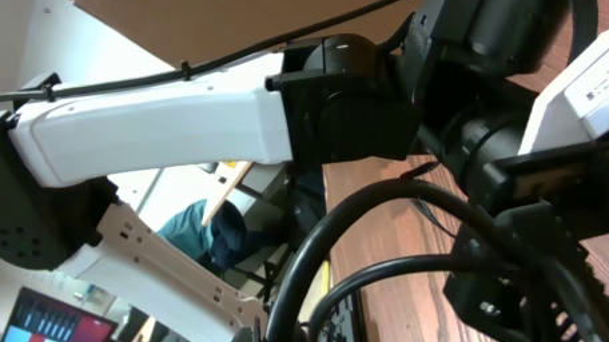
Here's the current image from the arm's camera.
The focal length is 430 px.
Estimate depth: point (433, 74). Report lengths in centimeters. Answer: 24.2 centimeters from the camera.
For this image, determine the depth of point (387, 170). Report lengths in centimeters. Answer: About 70.3 centimeters from the camera.
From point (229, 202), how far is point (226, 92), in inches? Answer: Straight line: 89.5 inches.
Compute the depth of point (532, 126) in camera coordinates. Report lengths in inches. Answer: Around 7.6 inches.
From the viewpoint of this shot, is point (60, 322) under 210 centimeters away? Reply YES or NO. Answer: YES
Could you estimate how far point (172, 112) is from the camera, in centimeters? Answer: Somewhere near 25.2 centimeters.
